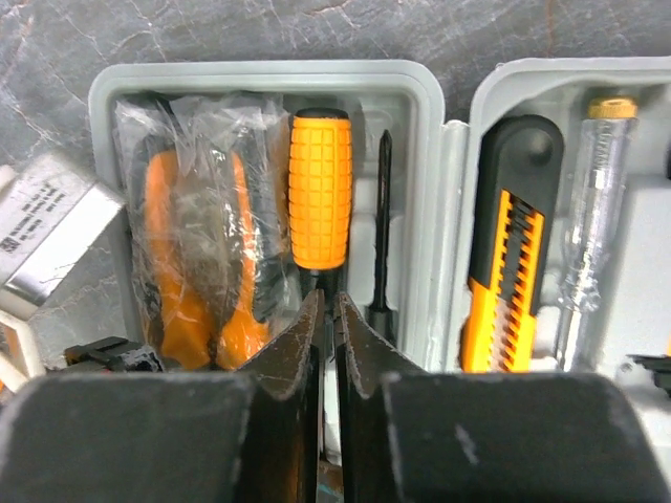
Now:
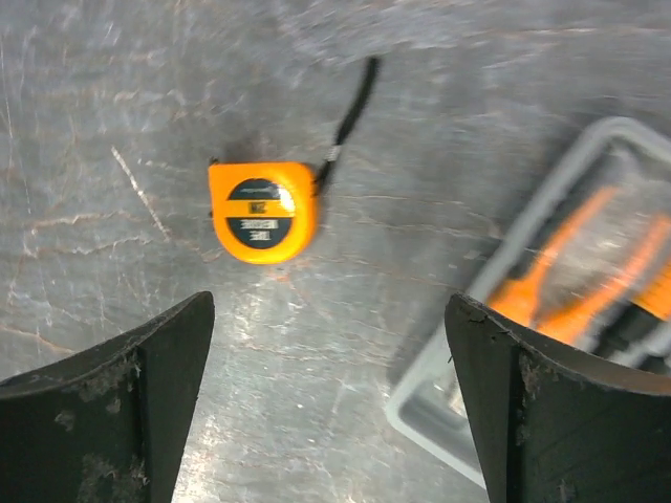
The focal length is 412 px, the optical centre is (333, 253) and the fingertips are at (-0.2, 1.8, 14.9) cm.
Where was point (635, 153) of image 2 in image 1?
[150, 103]
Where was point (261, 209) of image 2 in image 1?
out of view
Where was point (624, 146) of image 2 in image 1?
[132, 103]
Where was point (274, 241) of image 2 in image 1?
out of view
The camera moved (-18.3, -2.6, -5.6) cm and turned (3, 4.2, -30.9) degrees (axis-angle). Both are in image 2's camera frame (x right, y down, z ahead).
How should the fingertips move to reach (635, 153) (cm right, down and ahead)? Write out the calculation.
Match in image 1: (150, 103)
Lens distortion: small
Without the rotation = (150, 103) rotated by (-3, -4.2, 30.9) degrees = (218, 42)
Parallax in x = 218 - 635 = -417 px
Pixels from centre = 218 - 333 = -115 px
Depth = (focal length * move right - pixels from centre * move ahead) / parallax = (412 * (-18.3) - (-115) * (-5.6)) / (-417) = (-7539.6 - 644) / (-417) = -8183.6 / (-417) = 19.6 cm
Right of the camera ~ 14.6 cm
Down from the camera ~ -4.8 cm
From the fingertips = (right, down, depth) - fingertips = (14.6, -4.8, 19.6) - (-0.2, 1.8, 14.9) = (14.8, -6.6, 4.7) cm
Would the fingertips close on that exact spot? no
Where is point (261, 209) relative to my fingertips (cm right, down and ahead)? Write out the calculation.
Match in image 1: out of view, so can't triangulate
Depth by eye ~ 23.0 cm
Right of the camera = (x - centre x) * depth / focal length = (261 - 333) * 23.0 / 412 = -4.0 cm
Down from the camera = (y - centre y) * depth / focal length = (209 - 253) * 23.0 / 412 = -2.5 cm
From the fingertips = (right, down, depth) - fingertips = (-4.0, -2.5, 23.0) - (-0.2, 1.8, 14.9) = (-3.8, -4.3, 8.1) cm
Would the fingertips close on that exact spot? no
